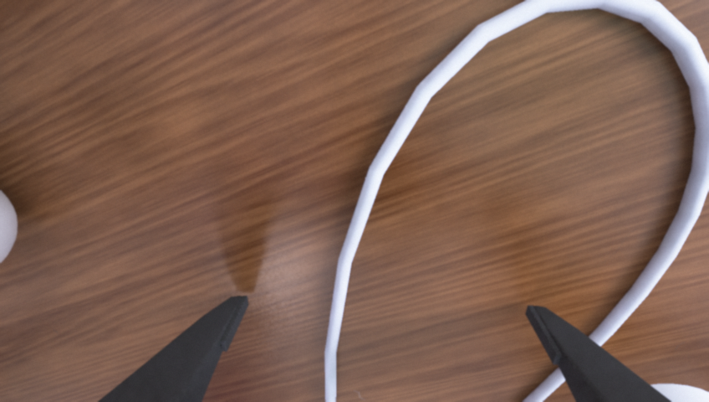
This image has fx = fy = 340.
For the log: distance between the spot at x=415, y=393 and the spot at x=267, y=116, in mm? Around 136 mm
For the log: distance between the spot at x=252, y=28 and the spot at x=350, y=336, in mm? Around 116 mm
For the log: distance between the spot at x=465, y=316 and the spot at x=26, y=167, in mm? Around 161 mm
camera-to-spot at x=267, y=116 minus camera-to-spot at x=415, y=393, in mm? Around -56 mm
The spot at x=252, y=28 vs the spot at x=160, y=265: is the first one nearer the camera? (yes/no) Yes
